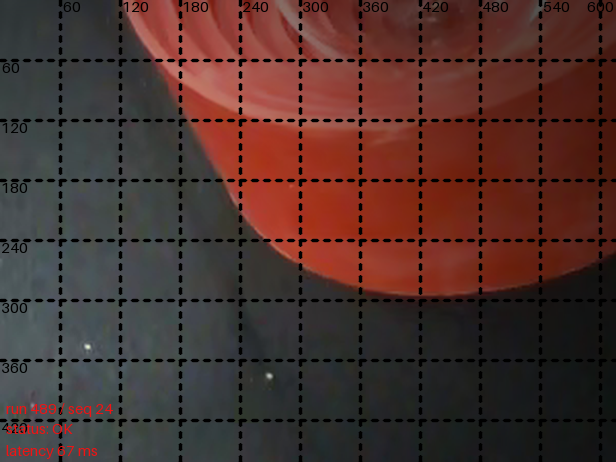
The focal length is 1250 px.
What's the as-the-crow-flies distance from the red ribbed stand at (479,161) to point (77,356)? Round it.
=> ~9 cm.
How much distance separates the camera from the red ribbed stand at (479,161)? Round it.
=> ~18 cm.
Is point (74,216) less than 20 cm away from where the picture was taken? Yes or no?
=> No.
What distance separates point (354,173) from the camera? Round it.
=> ~18 cm.
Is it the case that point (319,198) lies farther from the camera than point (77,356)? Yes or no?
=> No.
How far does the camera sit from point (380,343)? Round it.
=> ~21 cm.
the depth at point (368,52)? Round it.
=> ~20 cm.
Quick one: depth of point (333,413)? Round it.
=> ~21 cm.
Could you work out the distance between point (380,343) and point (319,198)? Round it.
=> ~3 cm.
